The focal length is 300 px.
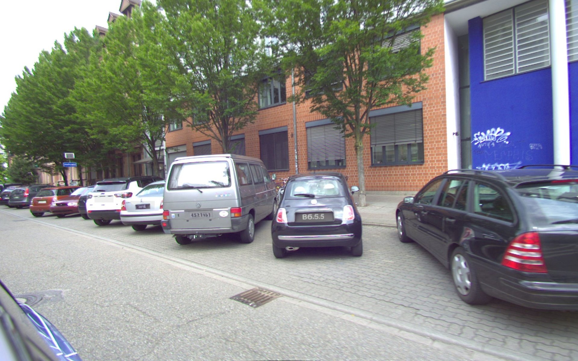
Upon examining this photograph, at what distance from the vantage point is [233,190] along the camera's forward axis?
5.99 metres

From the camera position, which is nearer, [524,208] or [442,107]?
[524,208]

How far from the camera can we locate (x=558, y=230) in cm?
244

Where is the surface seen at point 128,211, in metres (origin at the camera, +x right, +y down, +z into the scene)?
(-4.22, 0.84, 8.12)

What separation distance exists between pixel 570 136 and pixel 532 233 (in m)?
10.4

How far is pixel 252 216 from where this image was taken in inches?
233

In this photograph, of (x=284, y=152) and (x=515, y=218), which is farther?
(x=284, y=152)

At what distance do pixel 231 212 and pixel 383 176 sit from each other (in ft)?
30.6

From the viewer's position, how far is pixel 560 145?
9.86 metres

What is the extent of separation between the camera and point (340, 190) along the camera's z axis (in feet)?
16.5

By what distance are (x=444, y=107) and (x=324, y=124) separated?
559 cm

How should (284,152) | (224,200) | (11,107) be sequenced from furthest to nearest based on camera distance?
(11,107) > (284,152) > (224,200)

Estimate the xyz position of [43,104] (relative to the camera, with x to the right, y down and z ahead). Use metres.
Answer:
(-20.15, -6.08, 25.11)

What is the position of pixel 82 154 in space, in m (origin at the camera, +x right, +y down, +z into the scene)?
(-17.92, -2.17, 26.58)

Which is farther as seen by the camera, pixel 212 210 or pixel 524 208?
pixel 212 210

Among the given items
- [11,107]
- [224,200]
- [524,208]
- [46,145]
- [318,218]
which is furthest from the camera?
[46,145]

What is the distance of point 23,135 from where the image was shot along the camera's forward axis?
82.7 ft

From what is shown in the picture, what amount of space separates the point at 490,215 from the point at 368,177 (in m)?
11.2

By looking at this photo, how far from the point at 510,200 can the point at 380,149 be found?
11.7 meters

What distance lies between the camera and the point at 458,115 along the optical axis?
1353 centimetres

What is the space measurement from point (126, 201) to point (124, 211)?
0.28 m

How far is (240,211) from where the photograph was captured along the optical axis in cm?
600

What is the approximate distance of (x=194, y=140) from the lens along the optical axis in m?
23.1
